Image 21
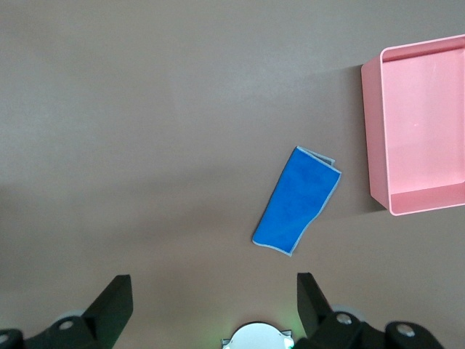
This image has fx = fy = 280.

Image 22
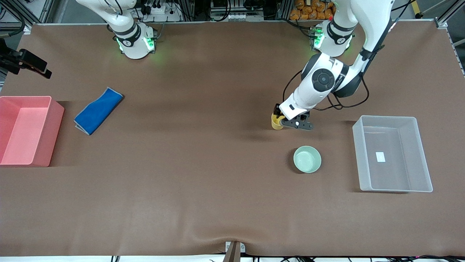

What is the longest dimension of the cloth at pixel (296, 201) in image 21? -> ~24.6 cm
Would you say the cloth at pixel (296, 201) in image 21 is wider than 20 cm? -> no
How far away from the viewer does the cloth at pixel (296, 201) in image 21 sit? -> ~65.0 cm
